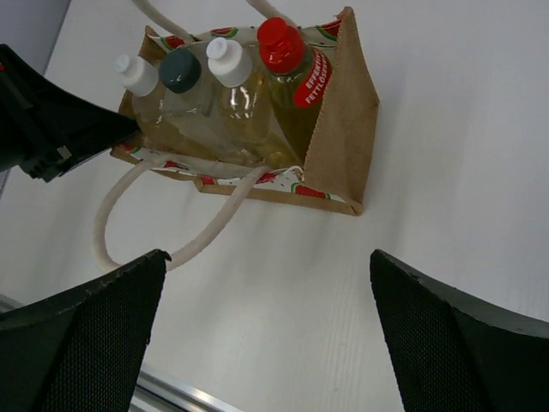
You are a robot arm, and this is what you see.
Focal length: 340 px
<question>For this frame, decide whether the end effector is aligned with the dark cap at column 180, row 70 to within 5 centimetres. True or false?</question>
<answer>False</answer>
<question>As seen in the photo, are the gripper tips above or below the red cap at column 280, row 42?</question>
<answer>The gripper tips appear below the red cap at column 280, row 42 in the photo.</answer>
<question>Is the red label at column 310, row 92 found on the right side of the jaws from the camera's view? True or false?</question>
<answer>True</answer>
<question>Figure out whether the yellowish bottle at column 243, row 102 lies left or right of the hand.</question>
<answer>Left, as far as I can tell.</answer>
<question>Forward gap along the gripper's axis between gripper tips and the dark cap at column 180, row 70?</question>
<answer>Close to 18.4 centimetres.</answer>
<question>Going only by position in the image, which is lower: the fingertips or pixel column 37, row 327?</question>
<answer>In the image, pixel column 37, row 327 appears lower than the fingertips.</answer>
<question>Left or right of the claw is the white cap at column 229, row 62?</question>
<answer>Should be left.</answer>
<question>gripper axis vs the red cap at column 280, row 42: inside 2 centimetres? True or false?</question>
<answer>False</answer>
